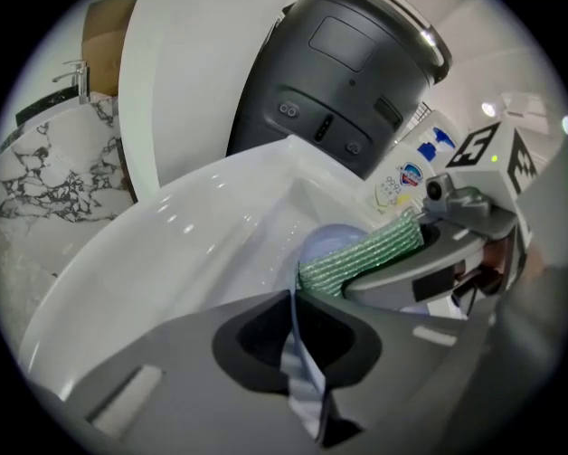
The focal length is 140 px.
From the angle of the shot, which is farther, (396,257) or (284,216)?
(284,216)

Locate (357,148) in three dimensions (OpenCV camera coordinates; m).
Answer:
(0.237, -0.255, 0.368)

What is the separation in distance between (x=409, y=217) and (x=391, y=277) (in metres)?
0.057

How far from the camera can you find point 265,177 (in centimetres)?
15.0

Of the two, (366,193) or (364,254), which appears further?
(366,193)

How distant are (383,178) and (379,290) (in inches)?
7.97

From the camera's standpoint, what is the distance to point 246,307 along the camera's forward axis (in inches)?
3.06

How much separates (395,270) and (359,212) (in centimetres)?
18.2

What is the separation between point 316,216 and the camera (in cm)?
24.5

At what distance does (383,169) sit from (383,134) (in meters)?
0.278

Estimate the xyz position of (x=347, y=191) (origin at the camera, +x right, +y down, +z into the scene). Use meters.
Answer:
(0.130, -0.074, 0.257)

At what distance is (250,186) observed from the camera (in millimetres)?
130

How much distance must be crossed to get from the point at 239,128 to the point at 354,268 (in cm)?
48.4

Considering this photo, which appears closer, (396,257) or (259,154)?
(396,257)

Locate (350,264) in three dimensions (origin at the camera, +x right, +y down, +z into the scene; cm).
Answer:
(5.1, 2.9, 9.7)

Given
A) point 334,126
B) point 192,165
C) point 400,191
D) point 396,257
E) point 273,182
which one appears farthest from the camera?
point 334,126

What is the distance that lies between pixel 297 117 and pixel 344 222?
329mm

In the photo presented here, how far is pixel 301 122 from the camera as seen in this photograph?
0.335m

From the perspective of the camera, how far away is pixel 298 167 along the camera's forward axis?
0.706ft

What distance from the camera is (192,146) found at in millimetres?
253

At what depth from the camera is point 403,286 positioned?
6.4 cm

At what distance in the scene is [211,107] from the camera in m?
0.221

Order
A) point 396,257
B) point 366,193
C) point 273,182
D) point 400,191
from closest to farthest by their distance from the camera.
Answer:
point 396,257
point 273,182
point 400,191
point 366,193
